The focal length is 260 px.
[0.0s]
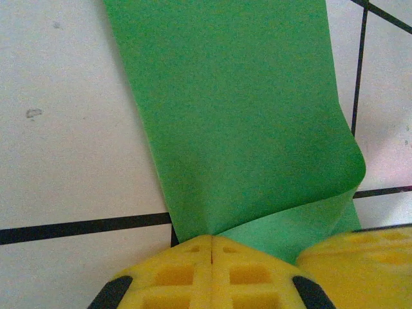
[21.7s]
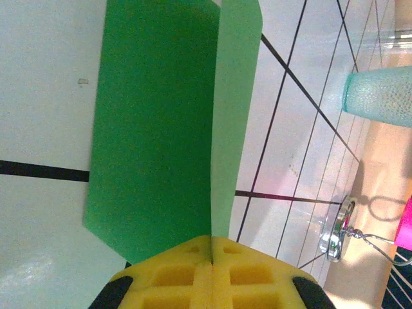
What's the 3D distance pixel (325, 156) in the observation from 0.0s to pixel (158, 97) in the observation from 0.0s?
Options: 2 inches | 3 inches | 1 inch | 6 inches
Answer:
3 inches
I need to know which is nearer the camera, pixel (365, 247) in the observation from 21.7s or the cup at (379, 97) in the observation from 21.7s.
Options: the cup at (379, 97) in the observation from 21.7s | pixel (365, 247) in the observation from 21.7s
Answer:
the cup at (379, 97) in the observation from 21.7s
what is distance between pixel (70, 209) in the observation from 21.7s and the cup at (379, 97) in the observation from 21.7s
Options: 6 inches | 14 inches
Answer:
14 inches
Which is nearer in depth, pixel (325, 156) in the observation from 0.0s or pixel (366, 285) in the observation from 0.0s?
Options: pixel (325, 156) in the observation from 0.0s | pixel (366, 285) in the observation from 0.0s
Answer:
pixel (366, 285) in the observation from 0.0s
